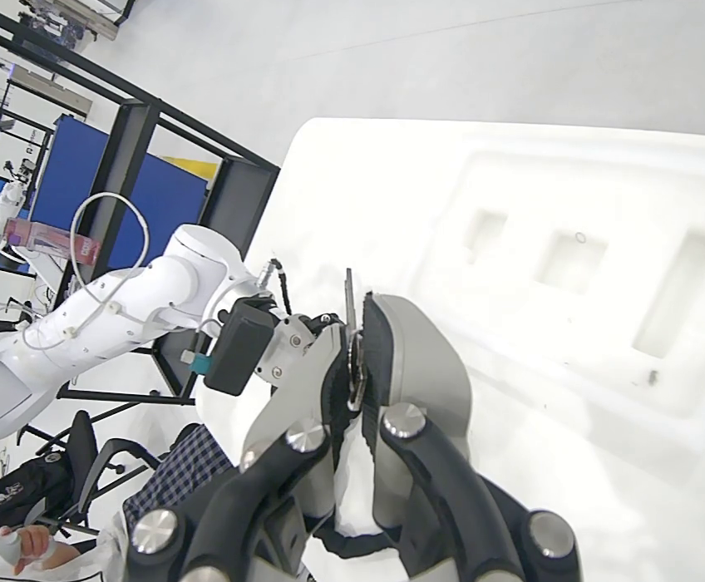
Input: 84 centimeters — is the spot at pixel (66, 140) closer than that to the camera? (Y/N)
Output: N
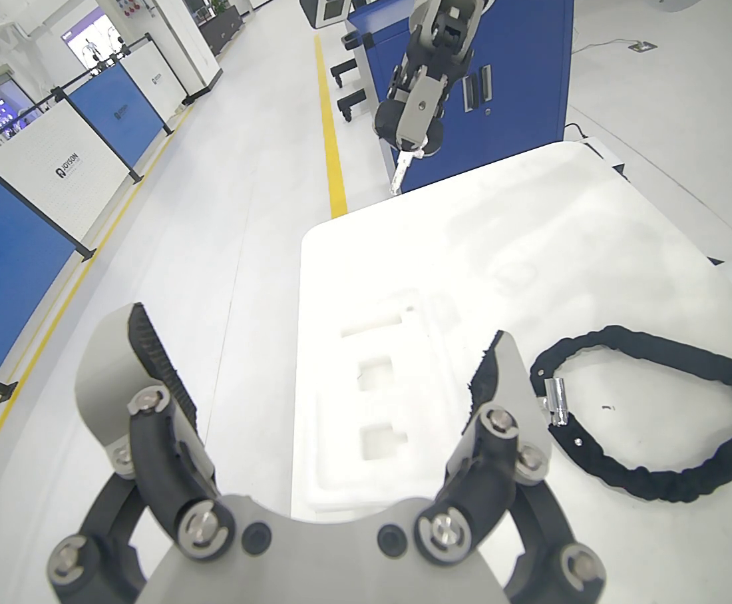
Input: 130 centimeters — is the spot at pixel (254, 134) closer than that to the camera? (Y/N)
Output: N
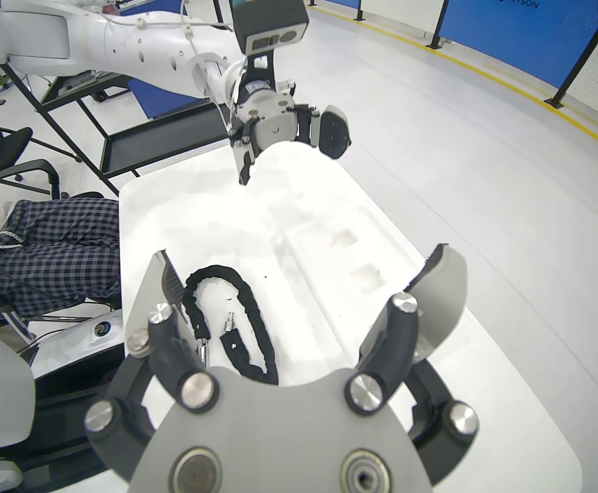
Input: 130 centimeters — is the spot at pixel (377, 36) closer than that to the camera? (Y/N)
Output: N
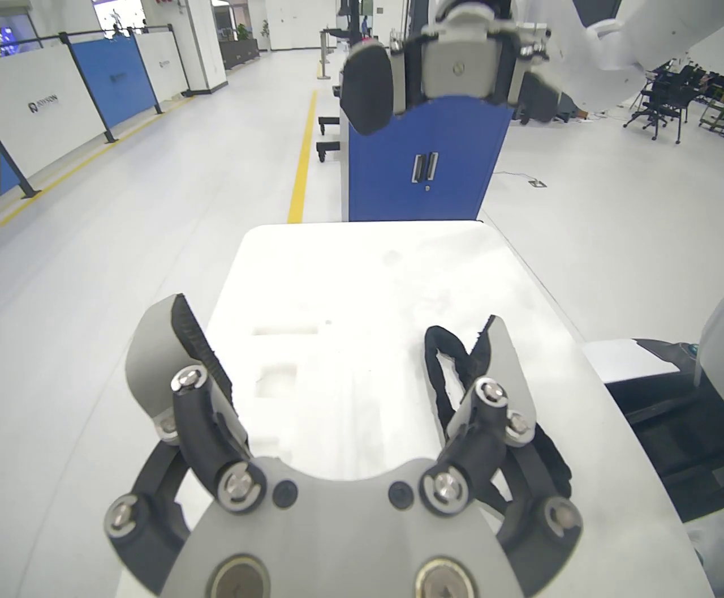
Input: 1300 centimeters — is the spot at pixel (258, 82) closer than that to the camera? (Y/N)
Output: Y
